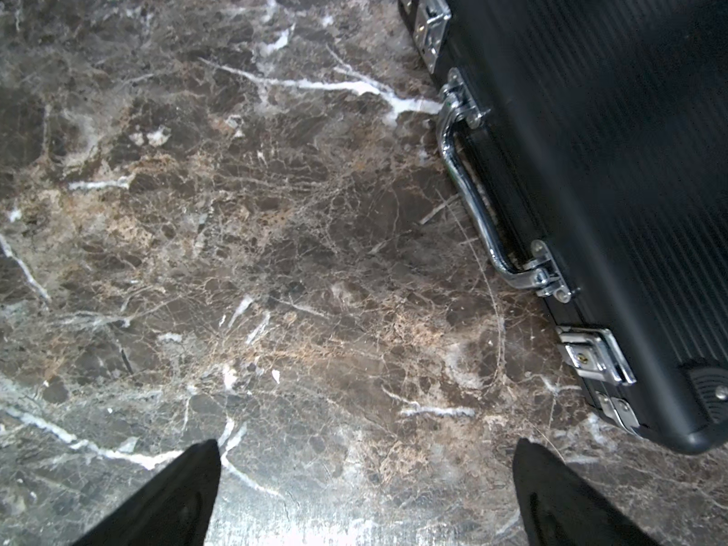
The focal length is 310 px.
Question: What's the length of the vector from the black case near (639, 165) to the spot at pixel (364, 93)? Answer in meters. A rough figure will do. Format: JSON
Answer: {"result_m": 0.17}

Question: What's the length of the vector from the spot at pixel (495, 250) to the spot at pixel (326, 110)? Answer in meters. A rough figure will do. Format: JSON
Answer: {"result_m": 0.15}

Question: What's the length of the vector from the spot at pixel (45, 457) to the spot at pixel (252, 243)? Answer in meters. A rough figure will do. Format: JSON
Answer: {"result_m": 0.19}

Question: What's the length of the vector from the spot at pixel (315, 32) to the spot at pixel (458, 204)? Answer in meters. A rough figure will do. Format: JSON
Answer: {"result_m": 0.16}

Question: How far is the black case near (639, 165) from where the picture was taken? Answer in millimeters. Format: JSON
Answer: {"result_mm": 148}

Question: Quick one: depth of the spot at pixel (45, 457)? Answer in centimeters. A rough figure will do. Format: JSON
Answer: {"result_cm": 20}

